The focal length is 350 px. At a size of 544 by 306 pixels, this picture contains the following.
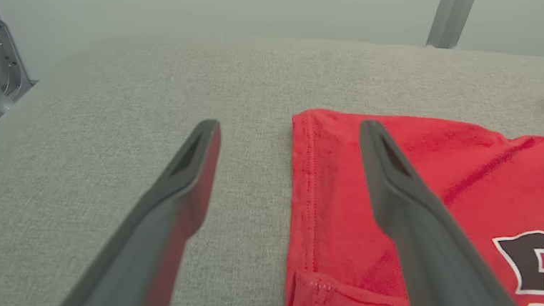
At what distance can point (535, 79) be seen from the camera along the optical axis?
0.401 meters

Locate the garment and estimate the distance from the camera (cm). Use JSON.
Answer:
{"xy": [463, 189], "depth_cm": 25.8}

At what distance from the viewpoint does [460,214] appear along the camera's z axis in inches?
9.68

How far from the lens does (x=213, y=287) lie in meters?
0.213

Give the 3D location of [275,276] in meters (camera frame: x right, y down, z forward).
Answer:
(0.002, 0.074, 0.218)

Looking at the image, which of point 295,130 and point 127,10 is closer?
point 295,130

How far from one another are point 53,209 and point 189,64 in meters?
0.210

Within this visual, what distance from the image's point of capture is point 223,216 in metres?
0.244

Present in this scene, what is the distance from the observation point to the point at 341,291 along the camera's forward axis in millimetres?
185

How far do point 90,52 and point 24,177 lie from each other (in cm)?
22.2

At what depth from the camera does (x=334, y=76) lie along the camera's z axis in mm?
377

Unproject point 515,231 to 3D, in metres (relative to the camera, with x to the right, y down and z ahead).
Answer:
(0.165, 0.053, 0.237)

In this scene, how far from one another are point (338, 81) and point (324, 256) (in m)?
0.208

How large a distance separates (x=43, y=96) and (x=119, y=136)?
132 mm

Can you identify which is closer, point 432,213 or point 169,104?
point 432,213

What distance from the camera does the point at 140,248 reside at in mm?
69

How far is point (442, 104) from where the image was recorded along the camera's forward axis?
343mm

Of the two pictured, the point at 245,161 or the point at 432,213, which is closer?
the point at 432,213
